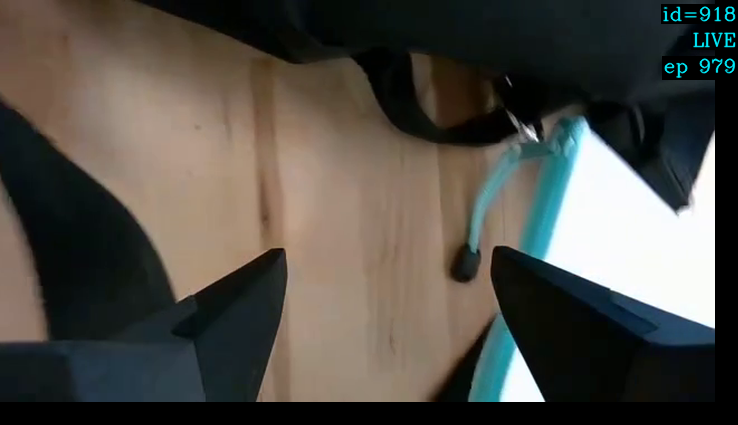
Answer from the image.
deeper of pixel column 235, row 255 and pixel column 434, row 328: pixel column 434, row 328
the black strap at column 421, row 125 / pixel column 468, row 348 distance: 11.6 centimeters
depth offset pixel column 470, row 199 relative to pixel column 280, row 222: 3.3 centimeters
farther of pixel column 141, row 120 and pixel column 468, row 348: pixel column 468, row 348
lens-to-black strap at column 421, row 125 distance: 17.1 centimeters
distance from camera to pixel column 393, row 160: 16.9 centimeters
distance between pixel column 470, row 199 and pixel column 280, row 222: 9.6 centimeters
